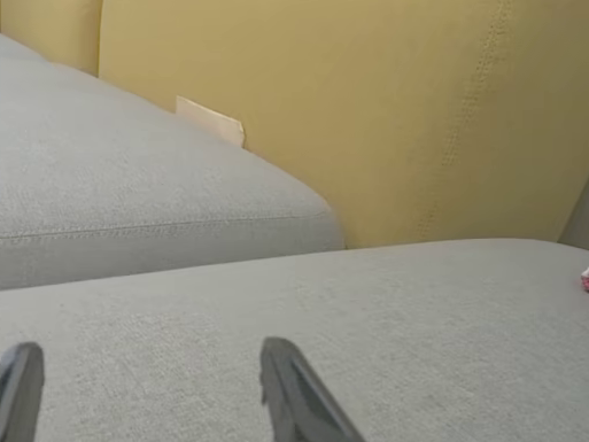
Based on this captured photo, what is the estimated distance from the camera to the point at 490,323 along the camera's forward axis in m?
0.38

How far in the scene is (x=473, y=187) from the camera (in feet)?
2.40

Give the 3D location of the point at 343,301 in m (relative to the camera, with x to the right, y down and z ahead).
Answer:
(0.030, 0.050, 0.364)

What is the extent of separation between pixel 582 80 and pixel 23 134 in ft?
2.15

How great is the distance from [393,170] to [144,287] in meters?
0.46

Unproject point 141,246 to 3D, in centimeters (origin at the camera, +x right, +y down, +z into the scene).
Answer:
(-14.9, 2.3, 54.5)

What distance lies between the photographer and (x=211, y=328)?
294 millimetres

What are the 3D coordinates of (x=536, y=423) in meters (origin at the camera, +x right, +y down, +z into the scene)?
(0.109, 0.093, 0.276)

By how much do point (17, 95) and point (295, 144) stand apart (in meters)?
0.44

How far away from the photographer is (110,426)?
202 mm

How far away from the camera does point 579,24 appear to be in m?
0.72

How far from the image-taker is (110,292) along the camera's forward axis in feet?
1.07

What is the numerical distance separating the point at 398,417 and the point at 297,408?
7.24 inches

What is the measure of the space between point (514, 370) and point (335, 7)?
61.7cm

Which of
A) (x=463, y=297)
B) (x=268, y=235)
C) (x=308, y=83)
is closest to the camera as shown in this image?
(x=463, y=297)

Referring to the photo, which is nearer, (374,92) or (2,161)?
(2,161)

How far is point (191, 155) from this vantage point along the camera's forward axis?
28.72 inches

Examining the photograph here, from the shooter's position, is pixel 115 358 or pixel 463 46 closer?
pixel 115 358

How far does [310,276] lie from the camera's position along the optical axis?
1.320 feet

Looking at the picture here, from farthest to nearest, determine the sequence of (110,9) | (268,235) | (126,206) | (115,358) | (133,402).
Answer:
(110,9) → (268,235) → (126,206) → (115,358) → (133,402)

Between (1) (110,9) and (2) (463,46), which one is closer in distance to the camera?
(2) (463,46)

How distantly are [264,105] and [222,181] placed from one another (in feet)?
0.99

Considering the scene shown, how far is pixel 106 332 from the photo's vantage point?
27.0 cm
